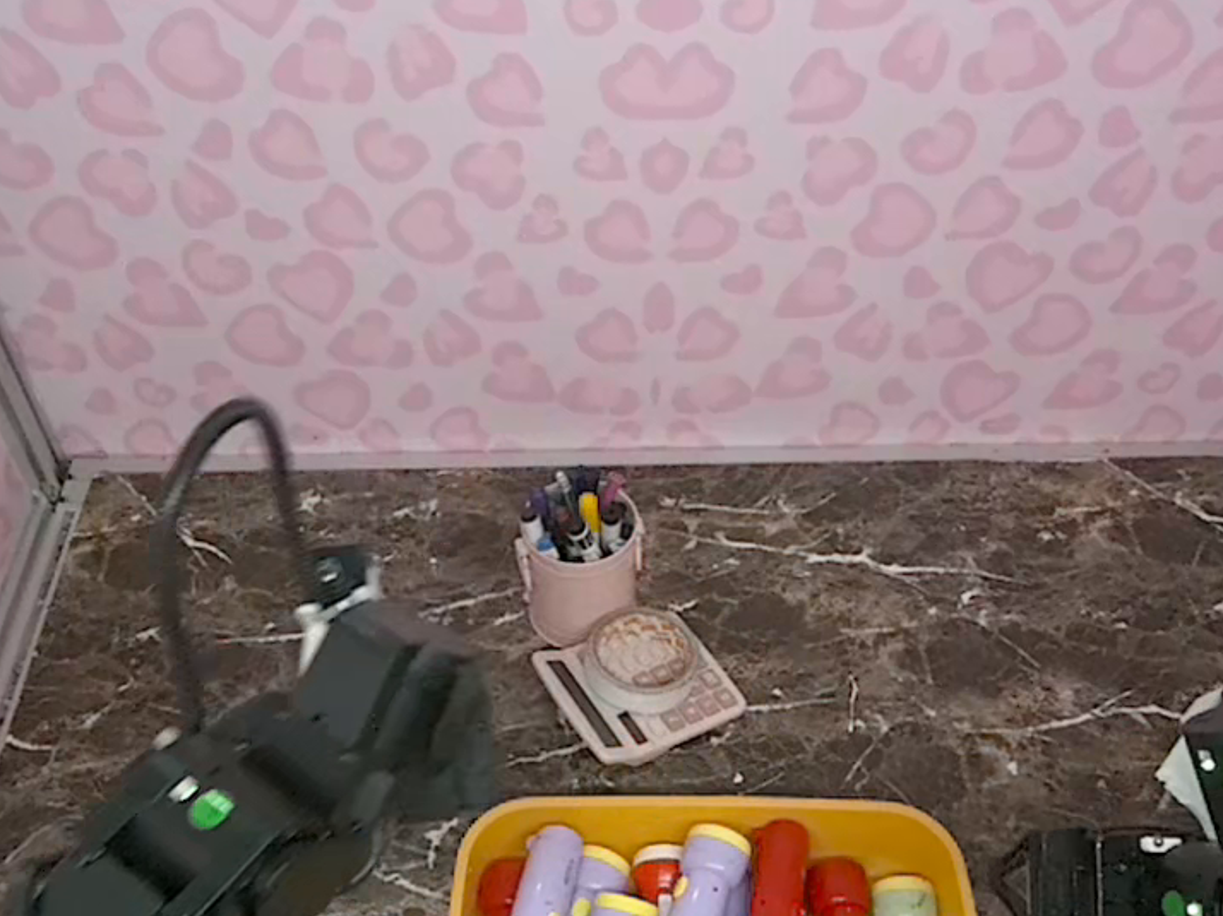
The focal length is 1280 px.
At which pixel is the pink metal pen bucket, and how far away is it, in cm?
(574, 606), 106.6 cm
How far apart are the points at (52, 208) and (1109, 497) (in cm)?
96.9
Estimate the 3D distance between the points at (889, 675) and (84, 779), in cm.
66.0
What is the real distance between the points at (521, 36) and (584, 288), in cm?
23.1
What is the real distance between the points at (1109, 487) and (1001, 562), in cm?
15.4
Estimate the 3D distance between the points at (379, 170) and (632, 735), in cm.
49.8
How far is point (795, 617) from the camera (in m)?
1.117
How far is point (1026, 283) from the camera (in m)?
1.124
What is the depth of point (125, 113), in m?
0.995
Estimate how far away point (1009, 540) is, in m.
1.171
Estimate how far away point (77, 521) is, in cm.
120.6
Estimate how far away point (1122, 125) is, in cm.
101.2
